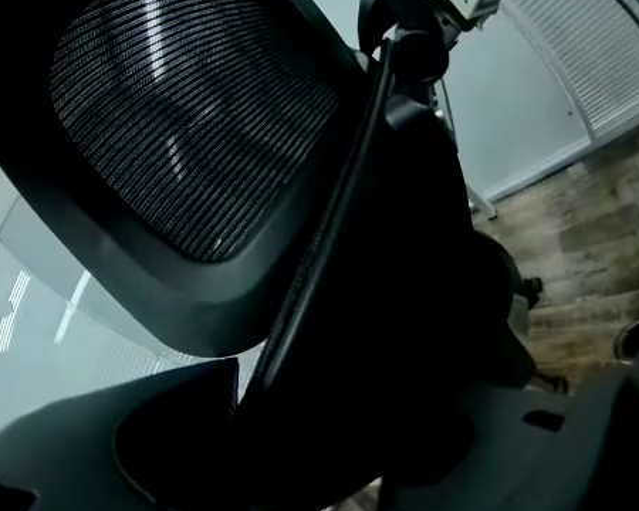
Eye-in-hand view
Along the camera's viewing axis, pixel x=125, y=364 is 648 mm out.
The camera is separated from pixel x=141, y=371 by 672 mm.
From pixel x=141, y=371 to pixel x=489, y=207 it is 1924 mm.
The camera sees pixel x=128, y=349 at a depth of 670 mm.
